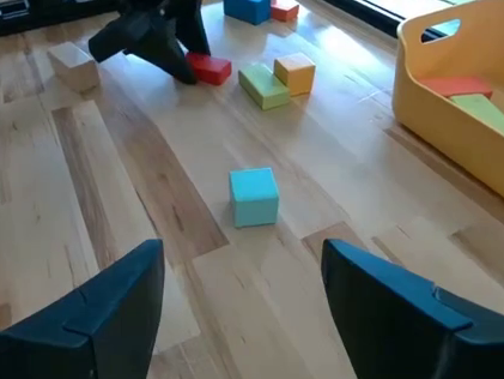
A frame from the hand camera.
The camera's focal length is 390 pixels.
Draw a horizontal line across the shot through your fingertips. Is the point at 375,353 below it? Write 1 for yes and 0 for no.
1.
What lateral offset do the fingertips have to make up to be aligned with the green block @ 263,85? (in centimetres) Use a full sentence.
Lining my fingers up with the green block @ 263,85 takes a sideways move of 4.0 cm to the right.
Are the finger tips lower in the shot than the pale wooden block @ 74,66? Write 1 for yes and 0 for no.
1.
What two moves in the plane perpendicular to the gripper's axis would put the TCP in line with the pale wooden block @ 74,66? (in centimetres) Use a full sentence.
To center the pale wooden block @ 74,66 on the tool axis, the gripper moves 15.0 cm to the left and 3.3 cm up.
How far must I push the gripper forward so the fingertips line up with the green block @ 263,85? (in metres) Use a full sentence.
In the pointing direction, the distance still to close between the jaws and the green block @ 263,85 is 0.295 m.
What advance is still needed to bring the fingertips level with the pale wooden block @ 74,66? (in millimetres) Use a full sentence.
In the pointing direction, the distance still to close between the jaws and the pale wooden block @ 74,66 is 317 mm.
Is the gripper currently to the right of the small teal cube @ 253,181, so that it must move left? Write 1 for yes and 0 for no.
0
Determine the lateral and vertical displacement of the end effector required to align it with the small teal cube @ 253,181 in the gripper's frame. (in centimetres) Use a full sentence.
Aligning the claw with the small teal cube @ 253,181 in the tool frame takes 1.8 cm to the right and 3.4 cm down.
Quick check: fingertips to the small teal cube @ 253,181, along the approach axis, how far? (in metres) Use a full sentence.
Measured along the approach axis, the fingertips are short of the small teal cube @ 253,181 by 0.156 m.
